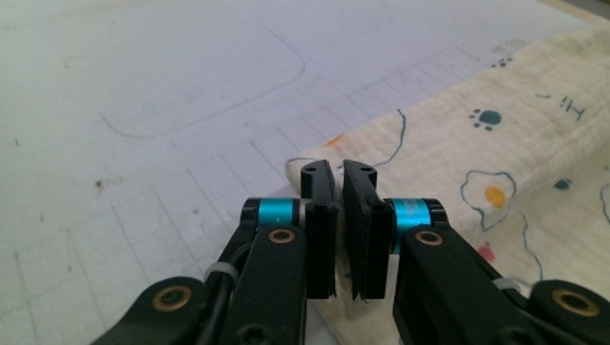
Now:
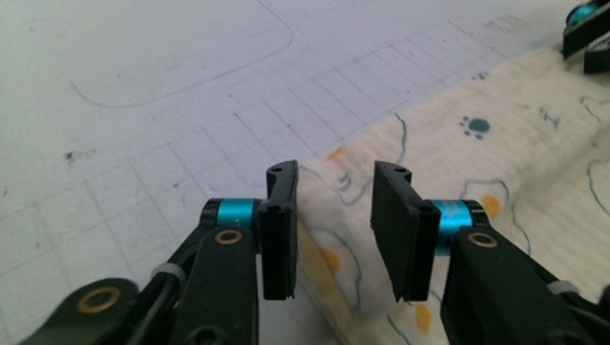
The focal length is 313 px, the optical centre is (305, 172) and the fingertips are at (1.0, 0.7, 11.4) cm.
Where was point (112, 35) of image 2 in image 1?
[139, 69]
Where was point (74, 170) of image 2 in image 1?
[102, 197]
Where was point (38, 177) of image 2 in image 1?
[70, 204]
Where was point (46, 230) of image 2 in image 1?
[77, 254]
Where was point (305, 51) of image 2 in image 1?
[317, 79]
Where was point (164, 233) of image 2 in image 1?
[185, 257]
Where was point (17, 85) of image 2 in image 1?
[54, 118]
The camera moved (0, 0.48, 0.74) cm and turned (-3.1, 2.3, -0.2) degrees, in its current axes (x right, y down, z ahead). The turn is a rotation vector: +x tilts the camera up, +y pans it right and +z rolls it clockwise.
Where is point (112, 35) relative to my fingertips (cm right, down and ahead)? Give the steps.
Match in image 1: (139, 69)
Lens distortion: small
Corrected for the turn = (139, 69) rotated by (3.1, -2.3, 0.2) degrees = (119, 47)
Shift in y = 47 - 35 = 12 px
Pixels from centre = 47 - 172 = -125 px
Depth = (focal length · move down - pixels from centre · move ahead) / shift = (313 · 0.48 - (-125) · 0.74) / 12 = (150.24 - (-92.5)) / 12 = 242.74 / 12 = 20.2 cm
Right of the camera ≈ -12.5 cm
Down from the camera ≈ -9.0 cm
From the fingertips = (right, down, depth) - fingertips = (-12.5, -9.0, 20.2) - (1.0, 0.7, 11.4) = (-13.5, -9.7, 8.8) cm
Between the fingers? no
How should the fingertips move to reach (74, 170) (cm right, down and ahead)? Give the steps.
Match in image 1: (102, 197)
Lens distortion: small, but the point shifts too little to triangulate reliably
Depth ≈ 14.2 cm
Right of the camera = (x - centre x) · depth / focal length = (74 - 305) · 14.2 / 313 = -10.5 cm
Down from the camera = (y - centre y) · depth / focal length = (170 - 172) · 14.2 / 313 = -0.1 cm
From the fingertips = (right, down, depth) - fingertips = (-10.5, -0.1, 14.2) - (1.0, 0.7, 11.4) = (-11.5, -0.8, 2.8) cm
Between the fingers? no
